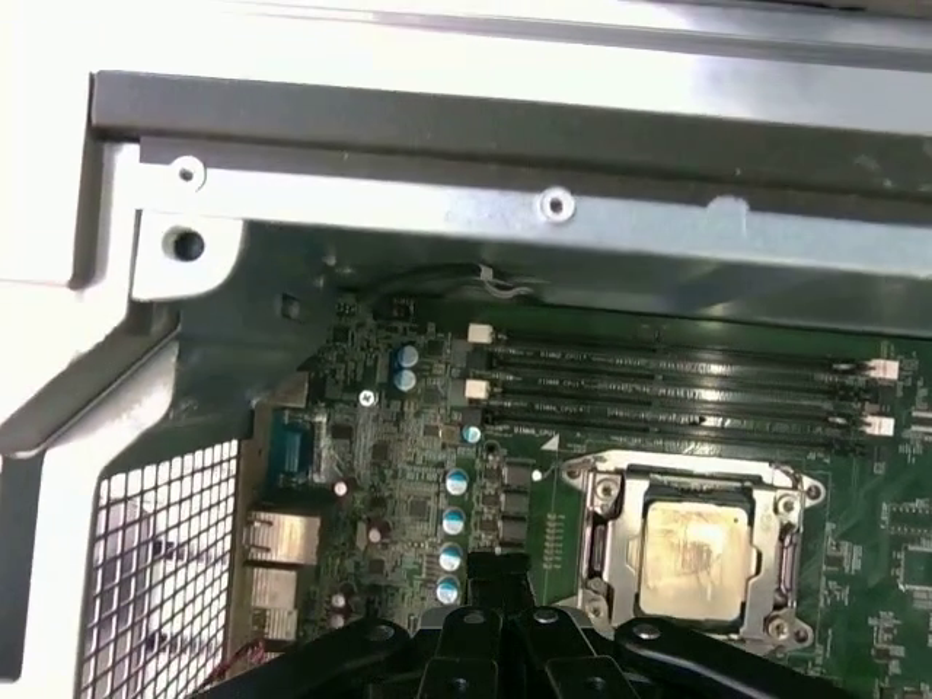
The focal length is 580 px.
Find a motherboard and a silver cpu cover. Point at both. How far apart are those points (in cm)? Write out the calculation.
Motherboard: pixel (717, 476), depth ≈ 22.2 cm
Silver cpu cover: pixel (690, 538), depth ≈ 21.6 cm
Offset in the image plane ≈ 2.5 cm
Depth offset = 22.2 - 21.6 = 0.6 cm
Straight-line distance = sqrt(offset in the image plane^2 + depth offset^2) = sqrt(2.5^2 + 0.6^2) = 2.6 cm
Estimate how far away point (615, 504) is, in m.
0.220
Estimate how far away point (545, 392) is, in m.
0.223
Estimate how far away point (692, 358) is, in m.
0.223
